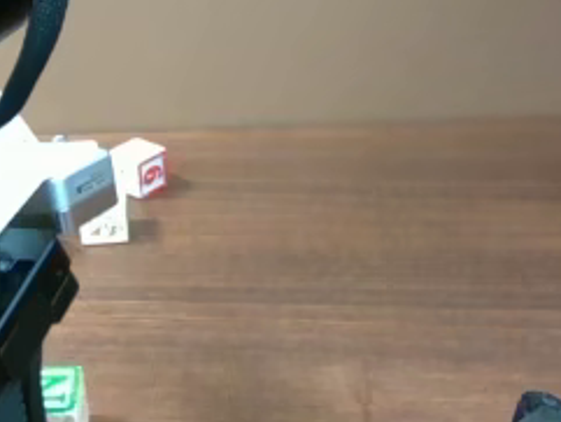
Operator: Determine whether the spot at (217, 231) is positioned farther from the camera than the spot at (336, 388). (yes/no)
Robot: yes
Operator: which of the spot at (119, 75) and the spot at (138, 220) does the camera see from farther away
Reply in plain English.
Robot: It's the spot at (119, 75).
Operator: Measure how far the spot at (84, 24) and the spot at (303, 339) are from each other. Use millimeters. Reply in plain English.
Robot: roughly 332 mm
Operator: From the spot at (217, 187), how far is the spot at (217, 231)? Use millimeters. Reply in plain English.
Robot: About 60 mm apart.
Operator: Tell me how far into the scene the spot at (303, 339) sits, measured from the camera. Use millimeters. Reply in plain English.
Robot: Roughly 406 mm from the viewpoint.
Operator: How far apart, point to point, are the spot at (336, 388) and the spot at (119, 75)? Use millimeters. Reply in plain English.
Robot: Around 349 mm.
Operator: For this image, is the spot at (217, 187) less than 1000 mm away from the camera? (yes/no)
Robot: yes
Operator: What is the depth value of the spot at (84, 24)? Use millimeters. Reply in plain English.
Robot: Roughly 591 mm from the viewpoint.
